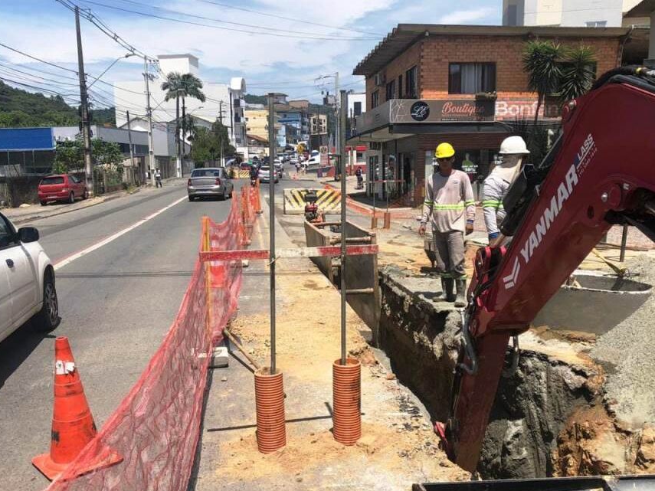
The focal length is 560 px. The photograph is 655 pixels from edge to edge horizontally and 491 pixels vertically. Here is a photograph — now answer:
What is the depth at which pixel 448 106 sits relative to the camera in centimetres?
2378

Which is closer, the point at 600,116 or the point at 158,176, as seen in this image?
the point at 600,116

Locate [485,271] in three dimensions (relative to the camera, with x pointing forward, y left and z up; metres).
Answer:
(3.34, -0.95, -0.16)

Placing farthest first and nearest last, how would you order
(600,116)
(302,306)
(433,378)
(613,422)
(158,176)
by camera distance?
(158,176) > (302,306) > (433,378) > (613,422) > (600,116)

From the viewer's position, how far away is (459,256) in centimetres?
662

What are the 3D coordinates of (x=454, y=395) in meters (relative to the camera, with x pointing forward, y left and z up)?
(3.83, -0.88, -1.04)

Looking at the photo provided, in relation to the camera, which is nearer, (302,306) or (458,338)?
(458,338)

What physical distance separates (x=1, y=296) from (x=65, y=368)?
2.20 metres

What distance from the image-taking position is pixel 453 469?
397 centimetres

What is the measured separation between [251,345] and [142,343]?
50.3 inches

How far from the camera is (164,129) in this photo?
77472 millimetres

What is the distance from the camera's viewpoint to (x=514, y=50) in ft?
79.1

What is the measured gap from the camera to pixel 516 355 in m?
3.34

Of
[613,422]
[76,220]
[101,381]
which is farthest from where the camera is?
[76,220]

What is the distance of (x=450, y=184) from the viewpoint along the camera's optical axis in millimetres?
6590

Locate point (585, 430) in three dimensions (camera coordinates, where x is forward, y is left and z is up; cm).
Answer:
(468, -220, -158)

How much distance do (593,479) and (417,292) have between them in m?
5.06

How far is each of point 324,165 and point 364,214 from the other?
154 feet

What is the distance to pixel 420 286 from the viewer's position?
8.08m

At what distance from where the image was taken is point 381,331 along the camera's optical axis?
30.1 feet

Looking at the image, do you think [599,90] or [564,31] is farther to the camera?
[564,31]

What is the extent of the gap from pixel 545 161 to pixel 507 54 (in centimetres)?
2385

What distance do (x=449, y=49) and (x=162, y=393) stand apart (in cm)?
2362
